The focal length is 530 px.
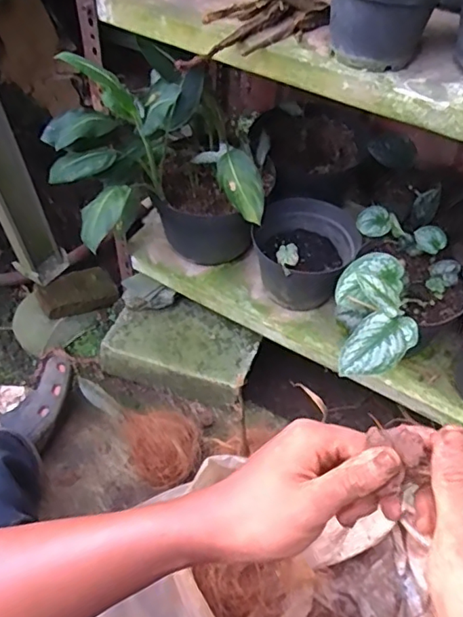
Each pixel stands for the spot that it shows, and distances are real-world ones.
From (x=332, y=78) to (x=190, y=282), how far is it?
0.47 m

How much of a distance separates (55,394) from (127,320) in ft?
0.62

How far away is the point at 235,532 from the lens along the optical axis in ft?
1.12

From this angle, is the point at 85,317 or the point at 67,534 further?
the point at 85,317

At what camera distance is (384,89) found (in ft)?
1.71

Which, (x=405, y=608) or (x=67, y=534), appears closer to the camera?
(x=67, y=534)

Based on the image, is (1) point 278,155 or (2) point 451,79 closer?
(2) point 451,79

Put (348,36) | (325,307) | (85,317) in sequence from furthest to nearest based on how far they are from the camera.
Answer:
(85,317), (325,307), (348,36)

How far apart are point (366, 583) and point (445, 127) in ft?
1.98

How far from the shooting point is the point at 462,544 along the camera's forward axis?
0.932ft

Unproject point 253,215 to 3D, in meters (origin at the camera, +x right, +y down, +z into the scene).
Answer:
(0.032, -0.134, 0.758)

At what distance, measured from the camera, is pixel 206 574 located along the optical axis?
1.874 feet

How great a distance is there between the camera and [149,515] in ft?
1.19

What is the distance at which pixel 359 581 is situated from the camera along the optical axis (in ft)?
2.49

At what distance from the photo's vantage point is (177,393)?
3.103 feet

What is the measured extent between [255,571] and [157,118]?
0.51m

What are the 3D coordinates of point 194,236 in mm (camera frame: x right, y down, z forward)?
(-60, -119, 871)

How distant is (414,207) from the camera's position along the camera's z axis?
2.952 feet

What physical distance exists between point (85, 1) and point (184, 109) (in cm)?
18.0

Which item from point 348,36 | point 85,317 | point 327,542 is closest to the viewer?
point 348,36

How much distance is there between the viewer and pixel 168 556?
351 millimetres

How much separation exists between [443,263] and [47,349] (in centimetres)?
73.1

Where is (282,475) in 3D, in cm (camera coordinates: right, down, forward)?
(3.1, 10.3, 34.1)
